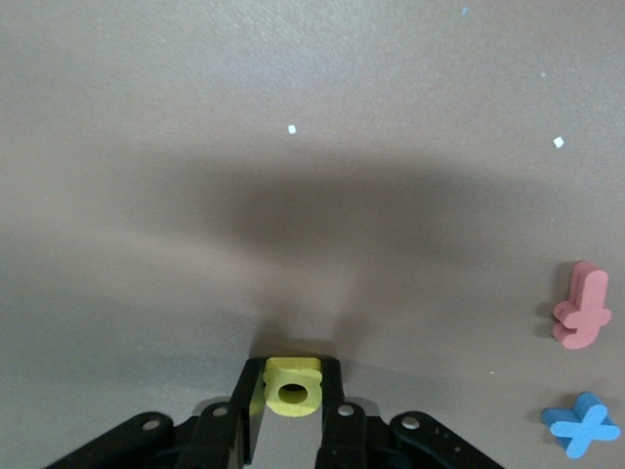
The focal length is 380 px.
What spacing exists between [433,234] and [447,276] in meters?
0.02

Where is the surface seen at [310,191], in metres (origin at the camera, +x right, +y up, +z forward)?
(-0.002, 0.016, 0.131)

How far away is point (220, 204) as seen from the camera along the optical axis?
0.13 metres

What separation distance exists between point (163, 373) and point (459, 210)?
0.14m

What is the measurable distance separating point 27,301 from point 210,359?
2.91 inches

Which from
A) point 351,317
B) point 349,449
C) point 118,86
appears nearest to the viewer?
point 349,449

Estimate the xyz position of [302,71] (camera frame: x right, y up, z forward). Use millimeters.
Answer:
(-4, 52, 119)

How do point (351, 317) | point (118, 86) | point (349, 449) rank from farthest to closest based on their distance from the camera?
1. point (351, 317)
2. point (118, 86)
3. point (349, 449)

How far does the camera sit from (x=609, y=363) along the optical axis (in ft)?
0.51

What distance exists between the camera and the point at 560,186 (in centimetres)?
13.0

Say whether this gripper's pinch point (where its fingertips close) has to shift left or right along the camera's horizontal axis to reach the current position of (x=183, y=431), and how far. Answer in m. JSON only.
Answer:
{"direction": "left", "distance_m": 0.030}

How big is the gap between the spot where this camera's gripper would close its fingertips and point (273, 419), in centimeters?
1.9

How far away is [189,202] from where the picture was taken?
0.13 m

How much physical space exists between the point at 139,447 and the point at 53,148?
100 mm

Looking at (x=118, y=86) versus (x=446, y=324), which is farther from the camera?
(x=446, y=324)

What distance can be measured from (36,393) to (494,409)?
19.8 cm

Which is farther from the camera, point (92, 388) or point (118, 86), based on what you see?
point (92, 388)

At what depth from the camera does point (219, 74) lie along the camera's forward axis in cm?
11.9

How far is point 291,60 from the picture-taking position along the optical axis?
117 mm

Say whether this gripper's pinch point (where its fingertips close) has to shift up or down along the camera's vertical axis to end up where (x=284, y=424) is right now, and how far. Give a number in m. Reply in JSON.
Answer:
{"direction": "down", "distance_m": 0.020}

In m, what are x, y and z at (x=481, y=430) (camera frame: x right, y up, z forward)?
(0.074, -0.086, 0.167)

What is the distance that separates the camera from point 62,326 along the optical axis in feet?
0.49

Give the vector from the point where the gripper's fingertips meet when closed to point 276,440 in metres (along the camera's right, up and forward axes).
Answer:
(-0.007, -0.029, 0.005)

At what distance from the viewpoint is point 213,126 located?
124mm

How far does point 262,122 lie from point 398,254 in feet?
0.22

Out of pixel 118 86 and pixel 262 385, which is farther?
pixel 262 385

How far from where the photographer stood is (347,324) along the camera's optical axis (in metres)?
0.15
